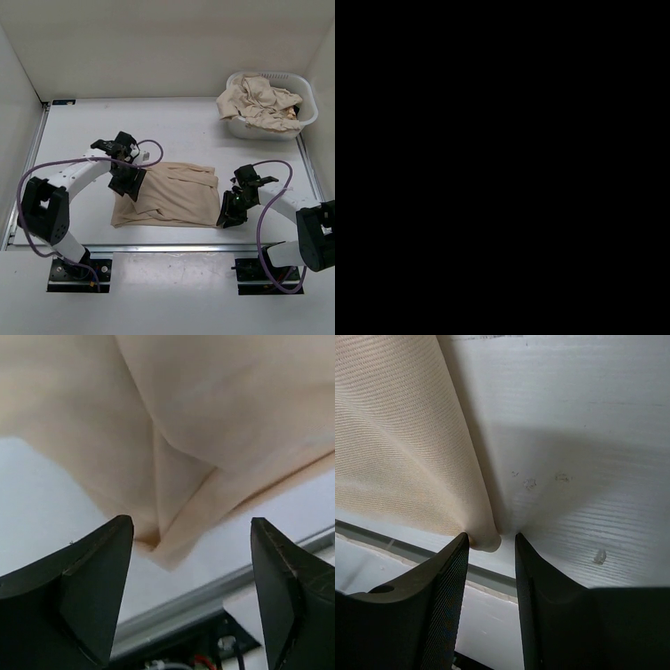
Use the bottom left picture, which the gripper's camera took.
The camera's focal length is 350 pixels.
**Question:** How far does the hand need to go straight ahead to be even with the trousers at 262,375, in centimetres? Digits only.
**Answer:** 7.2

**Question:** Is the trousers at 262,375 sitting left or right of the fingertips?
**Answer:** right

